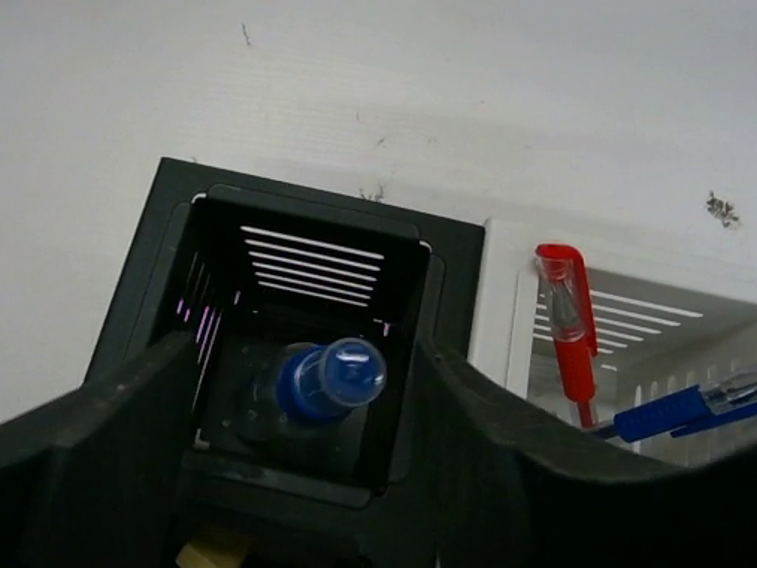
[request] Lateral offset, tool tip to the blue pen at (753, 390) in m? Reply in plain English.
[reply] I'd say 0.129 m right.
